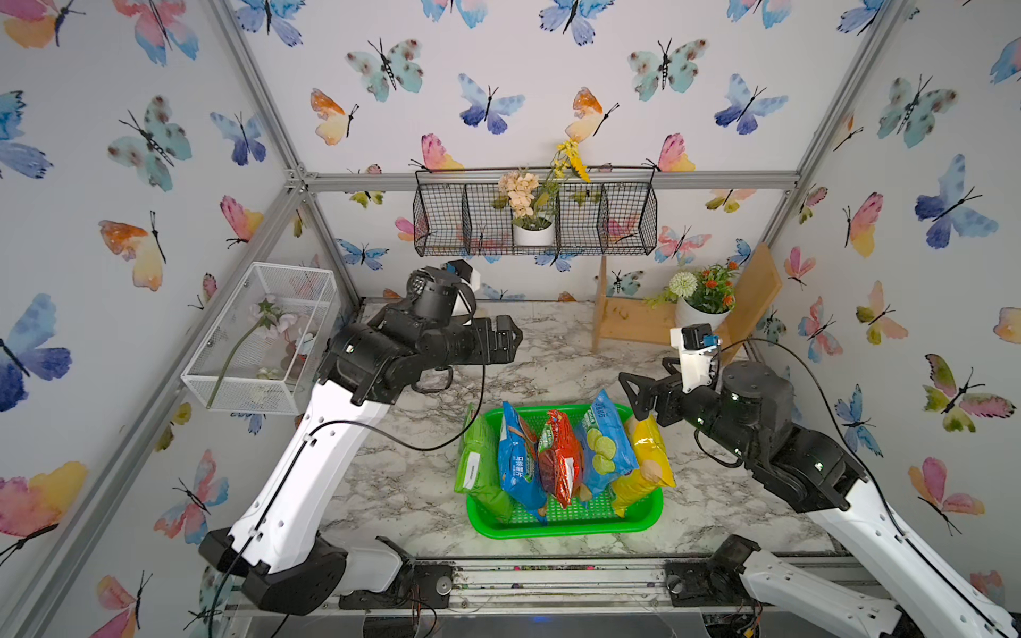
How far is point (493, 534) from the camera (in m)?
0.723
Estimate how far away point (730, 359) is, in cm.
105.5
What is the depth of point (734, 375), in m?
0.468
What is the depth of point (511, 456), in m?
0.711
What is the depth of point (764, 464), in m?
0.454
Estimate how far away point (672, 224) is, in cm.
107.4
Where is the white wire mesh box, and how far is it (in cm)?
(266, 354), 72.7 cm
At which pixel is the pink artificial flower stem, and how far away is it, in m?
(265, 317), 0.756 m
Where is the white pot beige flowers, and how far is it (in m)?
(533, 220), 0.914 m
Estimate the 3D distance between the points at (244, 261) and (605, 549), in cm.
89.5
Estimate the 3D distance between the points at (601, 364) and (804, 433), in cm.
63.2
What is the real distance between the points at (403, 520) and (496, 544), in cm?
20.3
